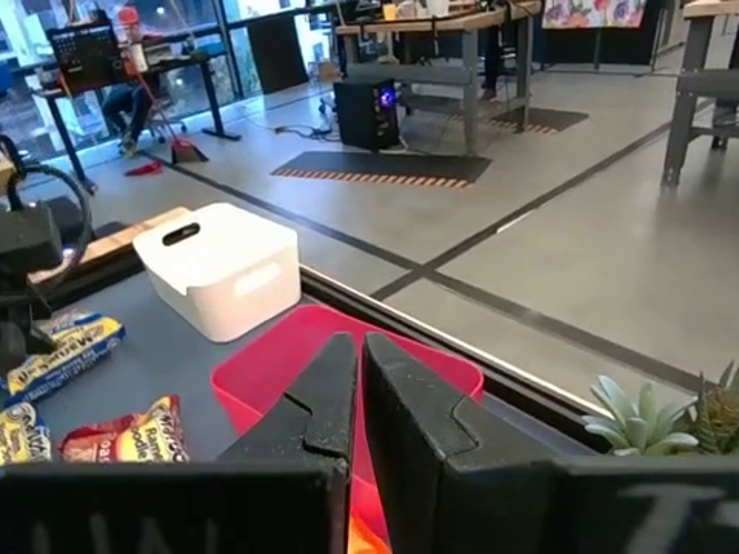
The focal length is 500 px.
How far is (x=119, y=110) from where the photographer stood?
3.857 meters

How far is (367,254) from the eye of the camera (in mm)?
2363

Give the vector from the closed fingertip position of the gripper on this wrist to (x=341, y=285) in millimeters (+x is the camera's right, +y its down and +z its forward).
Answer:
(-34, -8, 477)

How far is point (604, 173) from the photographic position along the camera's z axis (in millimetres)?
2889

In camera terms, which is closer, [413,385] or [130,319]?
[413,385]

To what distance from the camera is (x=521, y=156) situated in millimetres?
3210

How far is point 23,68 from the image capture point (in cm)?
335.3

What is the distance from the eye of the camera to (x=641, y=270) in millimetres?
2074

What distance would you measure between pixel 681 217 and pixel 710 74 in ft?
2.028

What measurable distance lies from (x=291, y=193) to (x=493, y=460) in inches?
122.56

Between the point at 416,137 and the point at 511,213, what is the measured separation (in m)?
1.362

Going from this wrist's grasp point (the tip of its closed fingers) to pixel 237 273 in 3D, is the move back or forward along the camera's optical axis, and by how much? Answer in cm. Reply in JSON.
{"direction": "forward", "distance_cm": 40.3}

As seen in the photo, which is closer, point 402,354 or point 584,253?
point 402,354

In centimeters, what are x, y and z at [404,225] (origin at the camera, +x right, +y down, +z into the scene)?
(16.8, -26.2, 257.2)

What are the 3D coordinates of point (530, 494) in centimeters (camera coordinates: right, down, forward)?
(1.3, 1.8, 4.4)

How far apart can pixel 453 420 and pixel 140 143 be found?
4.868 metres

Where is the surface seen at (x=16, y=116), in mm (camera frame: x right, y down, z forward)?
(-2725, -1245, 3566)

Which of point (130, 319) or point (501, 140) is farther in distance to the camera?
point (501, 140)

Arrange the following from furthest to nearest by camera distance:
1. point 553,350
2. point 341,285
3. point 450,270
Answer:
point 450,270, point 553,350, point 341,285

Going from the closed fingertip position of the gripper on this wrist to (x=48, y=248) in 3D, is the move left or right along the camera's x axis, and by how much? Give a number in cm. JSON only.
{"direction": "left", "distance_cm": 25.2}

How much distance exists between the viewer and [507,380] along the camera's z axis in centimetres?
46.1

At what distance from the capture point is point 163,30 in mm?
3828

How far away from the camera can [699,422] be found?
0.279 meters

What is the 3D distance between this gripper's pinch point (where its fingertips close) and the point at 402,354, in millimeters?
17

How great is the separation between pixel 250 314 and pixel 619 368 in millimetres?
1423

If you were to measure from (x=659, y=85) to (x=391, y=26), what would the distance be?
2.509 metres

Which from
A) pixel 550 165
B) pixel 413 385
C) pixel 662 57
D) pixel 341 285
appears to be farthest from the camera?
pixel 662 57
